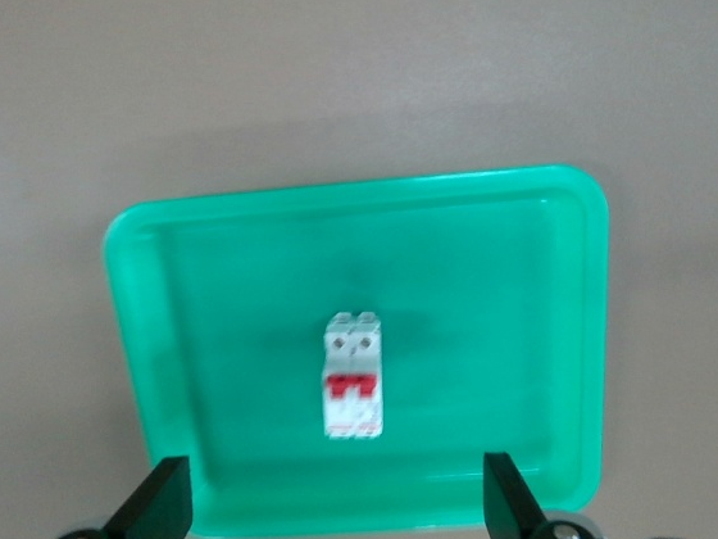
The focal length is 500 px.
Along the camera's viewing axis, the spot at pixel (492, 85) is 32.4 centimeters out.
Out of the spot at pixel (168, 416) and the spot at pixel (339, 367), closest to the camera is the spot at pixel (339, 367).
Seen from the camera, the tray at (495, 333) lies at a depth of 36.2 centimeters.
